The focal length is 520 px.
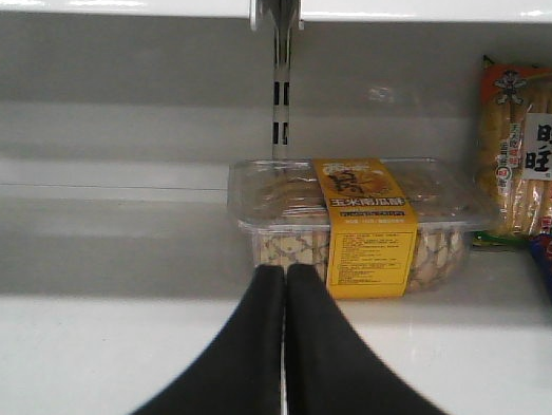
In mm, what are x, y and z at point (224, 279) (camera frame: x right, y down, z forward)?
(-50, 70, 513)

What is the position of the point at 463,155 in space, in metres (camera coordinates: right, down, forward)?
(0.228, -0.063, 0.623)

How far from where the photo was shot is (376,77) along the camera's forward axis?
1.927 feet

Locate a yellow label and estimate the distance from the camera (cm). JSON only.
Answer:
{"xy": [356, 222], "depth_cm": 43.3}

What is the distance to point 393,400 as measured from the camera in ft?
0.225

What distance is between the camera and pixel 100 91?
61.1 cm

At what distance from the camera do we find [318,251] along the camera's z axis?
45.0cm

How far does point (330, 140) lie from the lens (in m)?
0.628

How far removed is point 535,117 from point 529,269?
15.8 cm

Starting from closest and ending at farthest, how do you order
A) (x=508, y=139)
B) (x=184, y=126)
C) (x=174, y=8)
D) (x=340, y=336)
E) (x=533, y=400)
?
1. (x=340, y=336)
2. (x=174, y=8)
3. (x=533, y=400)
4. (x=508, y=139)
5. (x=184, y=126)

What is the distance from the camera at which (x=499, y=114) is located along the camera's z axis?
544 millimetres

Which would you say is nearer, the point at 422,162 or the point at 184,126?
the point at 422,162

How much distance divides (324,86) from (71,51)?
0.957 feet

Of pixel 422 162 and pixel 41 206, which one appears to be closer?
pixel 422 162

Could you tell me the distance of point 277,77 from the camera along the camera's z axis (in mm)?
593

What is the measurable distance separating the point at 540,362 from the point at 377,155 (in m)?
0.304

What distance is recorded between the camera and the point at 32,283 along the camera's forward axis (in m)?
0.508

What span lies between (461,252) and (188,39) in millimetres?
367
